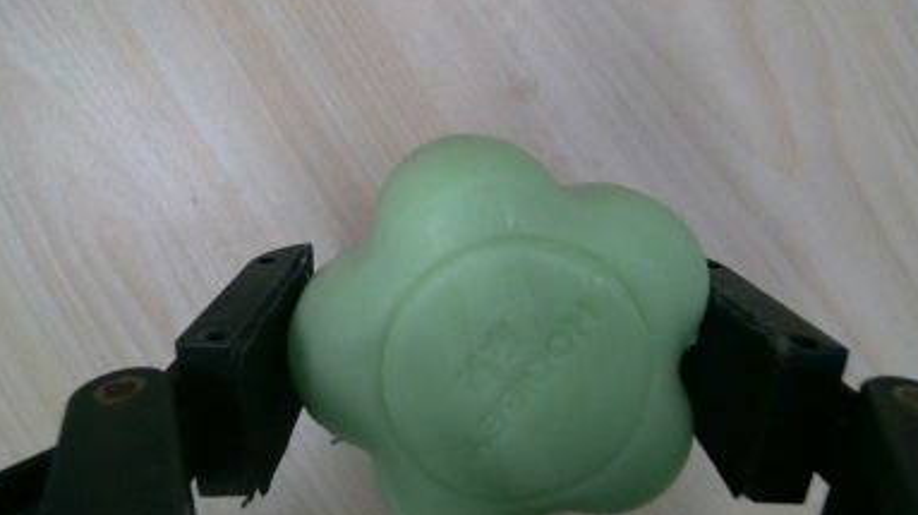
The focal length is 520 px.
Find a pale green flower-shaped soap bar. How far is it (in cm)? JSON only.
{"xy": [494, 331], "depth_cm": 6.8}
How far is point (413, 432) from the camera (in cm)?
7.1
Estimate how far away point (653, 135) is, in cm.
14.4
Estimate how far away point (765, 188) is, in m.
0.144
